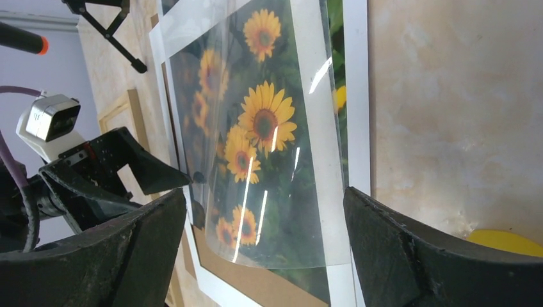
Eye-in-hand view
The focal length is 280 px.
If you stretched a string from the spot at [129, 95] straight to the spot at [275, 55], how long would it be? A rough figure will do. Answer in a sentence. The 3D distance between the spot at [129, 95] and the spot at [275, 55] comes to 15 in.
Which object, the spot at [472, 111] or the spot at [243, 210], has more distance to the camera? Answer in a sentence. Seen from the camera, of the spot at [472, 111] and the spot at [243, 210] the further one is the spot at [243, 210].
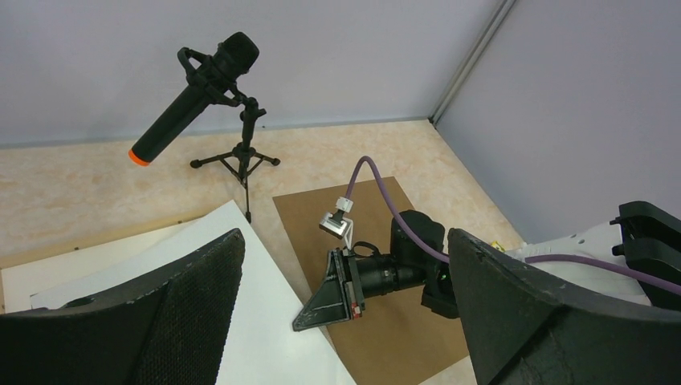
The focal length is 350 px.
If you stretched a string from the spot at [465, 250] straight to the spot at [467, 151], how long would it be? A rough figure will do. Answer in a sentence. The 3D distance between the spot at [465, 250] and the spot at [467, 151] comes to 38 in.
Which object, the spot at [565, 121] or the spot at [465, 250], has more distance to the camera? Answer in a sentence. Seen from the camera, of the spot at [565, 121] and the spot at [465, 250] the further one is the spot at [565, 121].
